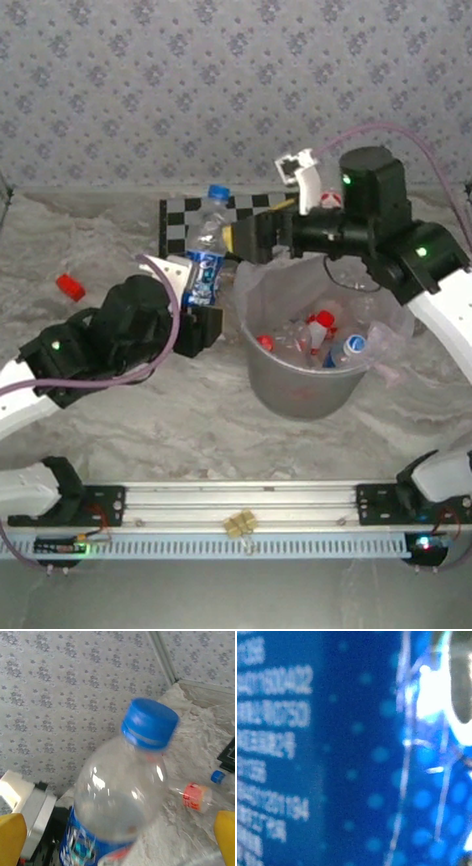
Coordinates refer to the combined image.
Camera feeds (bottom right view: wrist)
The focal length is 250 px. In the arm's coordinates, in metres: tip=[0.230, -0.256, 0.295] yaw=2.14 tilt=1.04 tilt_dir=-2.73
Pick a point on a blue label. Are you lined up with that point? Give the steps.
Blue label: at (334, 774)
Spot straight below the gripper: (334, 861)
Error right in the image ≈ -0.016 m
Error up in the image ≈ 0.002 m
Image right, in the arm's axes = (cos(yaw), sin(yaw)) = (cos(2.14), sin(2.14)) = (-0.539, 0.842)
Image up, in the arm's axes = (-sin(yaw), cos(yaw)) = (-0.842, -0.539)
Move = error right * image right + error up * image up = -0.016 * (-0.539, 0.842) + 0.002 * (-0.842, -0.539) = (0.007, -0.015) m
Target = tip + move = (0.230, -0.256) + (0.007, -0.015) = (0.237, -0.271) m
Distance to move = sqrt(0.007^2 + (-0.015)^2) = 0.017 m
Lined up (within 0.02 m)? 0.017 < 0.02, so yes
